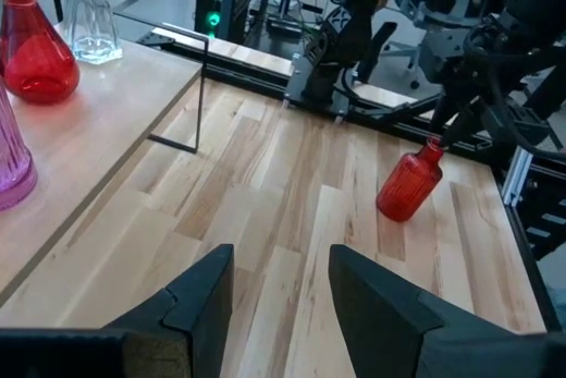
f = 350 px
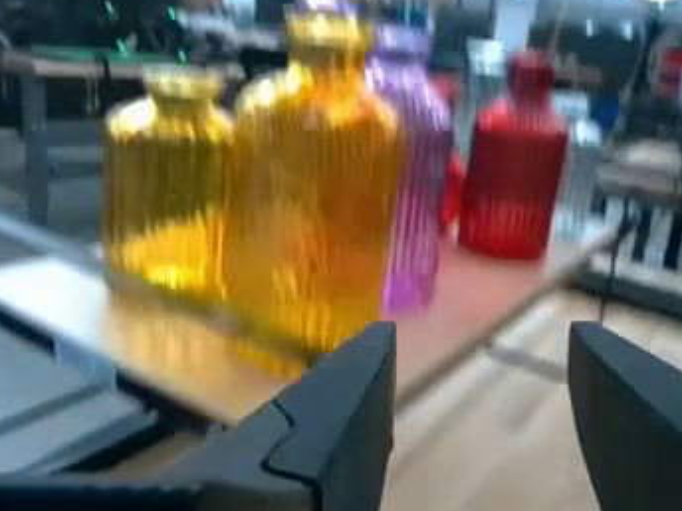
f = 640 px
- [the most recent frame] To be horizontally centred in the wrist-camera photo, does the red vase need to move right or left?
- Left
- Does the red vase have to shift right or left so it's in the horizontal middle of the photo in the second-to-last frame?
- Left
